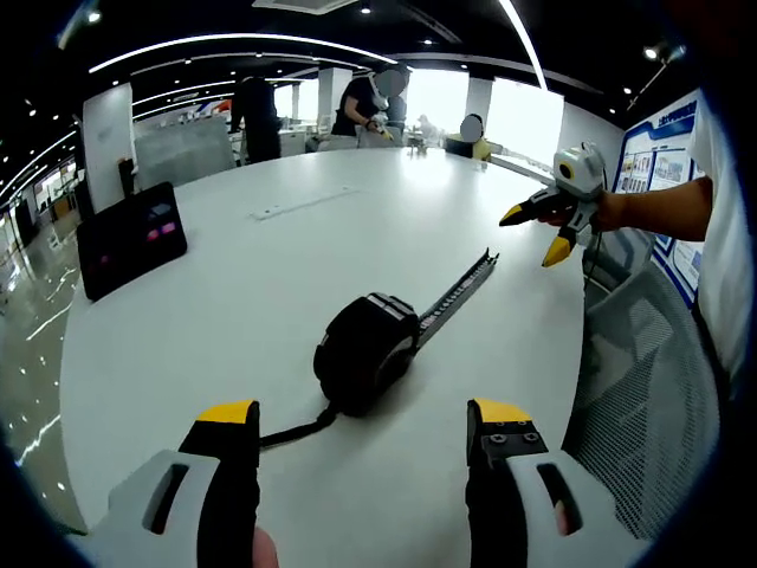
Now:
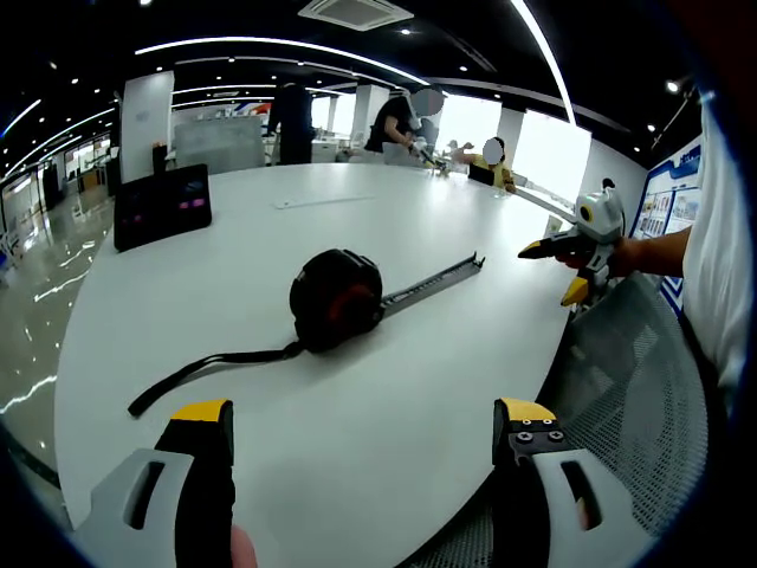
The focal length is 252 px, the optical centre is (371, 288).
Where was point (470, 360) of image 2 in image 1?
[508, 380]
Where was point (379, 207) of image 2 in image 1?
[368, 201]
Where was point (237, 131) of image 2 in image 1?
[201, 134]
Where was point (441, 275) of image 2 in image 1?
[461, 283]
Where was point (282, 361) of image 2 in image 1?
[317, 433]
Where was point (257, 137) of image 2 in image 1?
[222, 137]
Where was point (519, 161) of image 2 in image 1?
[492, 130]
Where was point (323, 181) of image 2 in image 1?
[300, 178]
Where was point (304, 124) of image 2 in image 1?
[269, 117]
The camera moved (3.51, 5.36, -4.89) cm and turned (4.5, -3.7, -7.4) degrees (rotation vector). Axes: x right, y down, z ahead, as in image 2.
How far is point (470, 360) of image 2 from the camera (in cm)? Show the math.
Match in image 1: (508, 380)
Lens distortion: too large to triangulate
Depth ≈ 25.6 cm
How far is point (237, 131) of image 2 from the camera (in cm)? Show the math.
Match in image 1: (201, 134)
Lens distortion: too large to triangulate
Depth ≈ 92.3 cm
